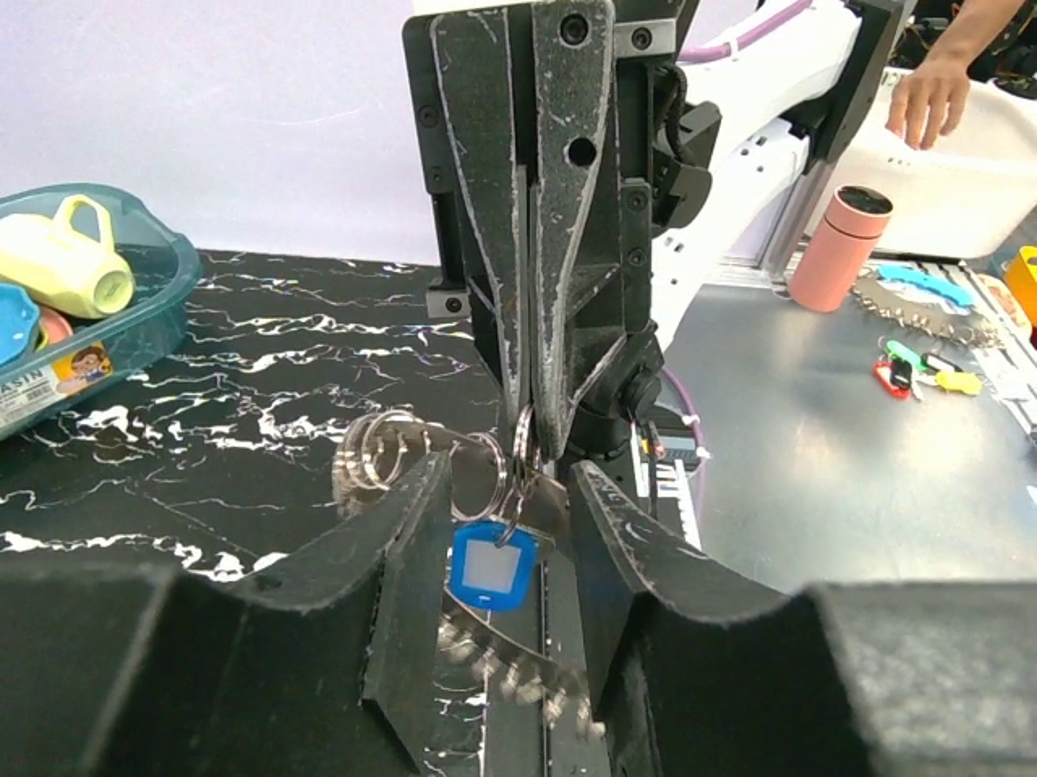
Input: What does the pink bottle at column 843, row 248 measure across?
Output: 6.1 cm.
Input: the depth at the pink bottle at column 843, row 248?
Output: 69.1 cm.
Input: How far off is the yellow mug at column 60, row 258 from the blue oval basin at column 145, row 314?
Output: 13.3 cm.
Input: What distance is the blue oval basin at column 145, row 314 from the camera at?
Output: 54.0 cm.
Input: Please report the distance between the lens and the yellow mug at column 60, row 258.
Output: 58.7 cm.
